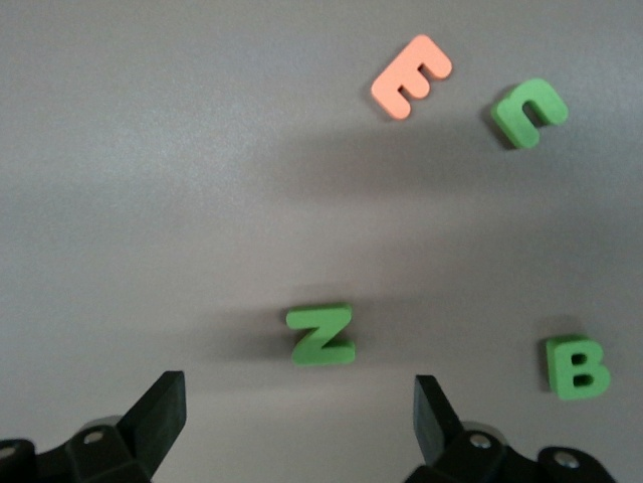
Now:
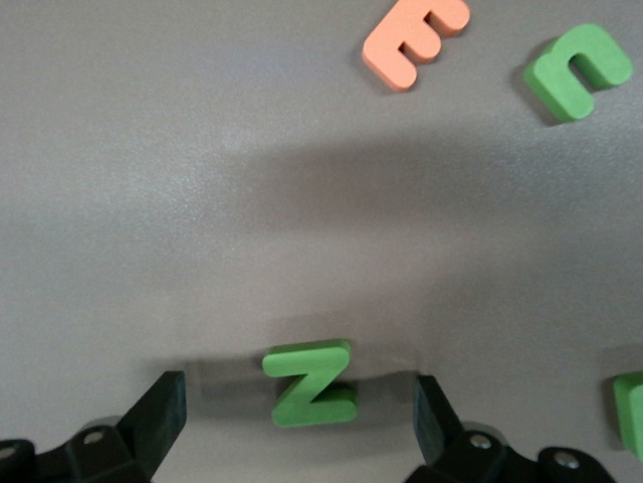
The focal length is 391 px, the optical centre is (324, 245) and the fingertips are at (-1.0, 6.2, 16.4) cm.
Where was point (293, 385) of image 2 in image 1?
[308, 335]
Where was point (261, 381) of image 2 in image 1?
[282, 328]
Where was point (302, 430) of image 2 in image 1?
[314, 368]
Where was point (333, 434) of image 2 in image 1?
[336, 373]
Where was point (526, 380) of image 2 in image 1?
[482, 339]
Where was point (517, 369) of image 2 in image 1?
[476, 331]
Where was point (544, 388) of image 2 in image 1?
[494, 346]
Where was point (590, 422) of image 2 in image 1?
[527, 372]
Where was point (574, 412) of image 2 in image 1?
[516, 364]
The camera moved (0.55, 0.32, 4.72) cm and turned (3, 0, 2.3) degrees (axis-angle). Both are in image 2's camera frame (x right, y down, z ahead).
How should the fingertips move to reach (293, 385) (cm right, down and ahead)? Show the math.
Match in image 1: (308, 335)
Lens distortion: small
With the camera's turn undone = (308, 335) rotated by (-3, 0, -2.3) degrees = (312, 357)
Disparity in y = 357 − 385 = -28 px
Pixels from centre = 357 − 245 = 112 px
Depth = (focal length × move down − pixels from centre × move ahead) ÷ disparity = (391 × 0.32 − 112 × 4.72) ÷ (-28) = (125.12 − 528.64) ÷ (-28) = -403.52 ÷ (-28) = 14.4 cm
Right of the camera = (x − centre x) × depth ÷ focal length = (293 − 324) × 14.4 ÷ 391 = -1.1 cm
Down from the camera = (y − centre y) × depth ÷ focal length = (385 − 245) × 14.4 ÷ 391 = 5.2 cm
From the fingertips = (right, down, depth) − fingertips = (-1.1, 5.2, 14.4) − (-1.0, 6.2, 16.4) = (-0.1, -1.0, -2.0) cm
Would the fingertips close on that exact spot? maybe
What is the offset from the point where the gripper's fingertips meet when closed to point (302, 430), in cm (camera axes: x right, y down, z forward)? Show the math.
Match in image 1: (314, 368)
Lens distortion: small
With the camera's turn undone = (314, 368) rotated by (-3, 0, -2.3) degrees = (319, 391)
Disparity in y = 391 − 430 = -39 px
Pixels from centre = 391 − 245 = 146 px
Depth = (focal length × move down − pixels from centre × move ahead) ÷ disparity = (391 × 0.32 − 146 × 4.72) ÷ (-39) = (125.12 − 689.12) ÷ (-39) = -564 ÷ (-39) = 14.5 cm
Right of the camera = (x − centre x) × depth ÷ focal length = (302 − 324) × 14.5 ÷ 391 = -0.8 cm
Down from the camera = (y − centre y) × depth ÷ focal length = (430 − 245) × 14.5 ÷ 391 = 6.9 cm
From the fingertips = (right, down, depth) − fingertips = (-0.8, 6.9, 14.5) − (-1.0, 6.2, 16.4) = (0.2, 0.7, -1.9) cm
Would the fingertips close on that exact spot? yes
